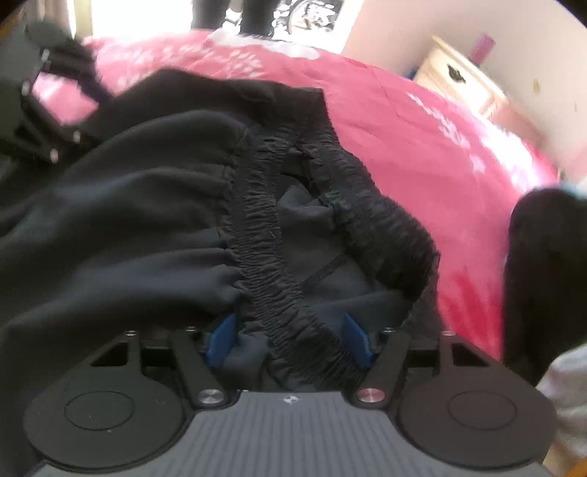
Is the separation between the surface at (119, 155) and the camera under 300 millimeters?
Yes.
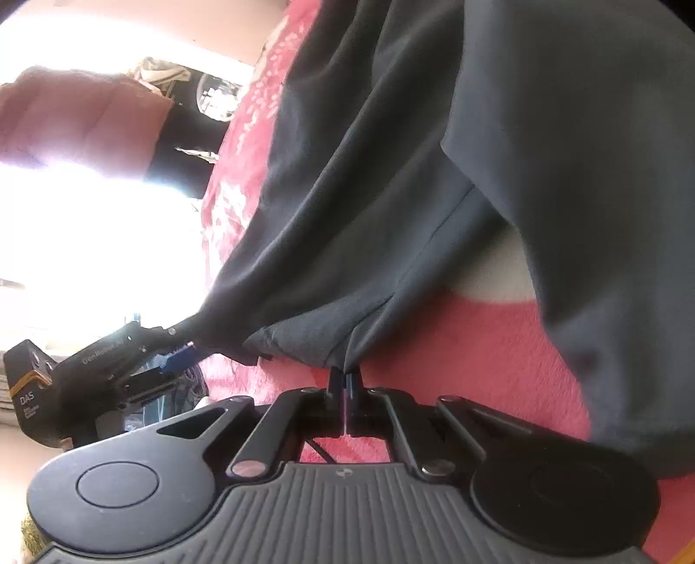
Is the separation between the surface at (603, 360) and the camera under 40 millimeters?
No.
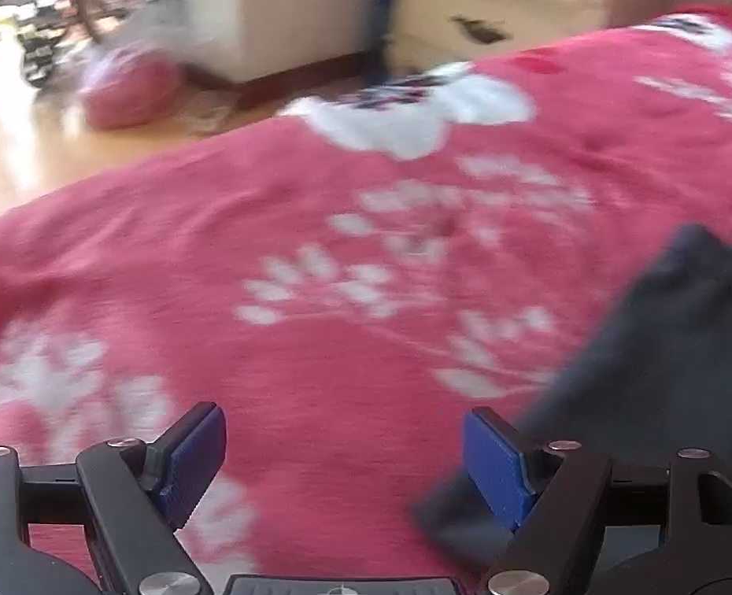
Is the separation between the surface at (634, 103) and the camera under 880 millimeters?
Yes.
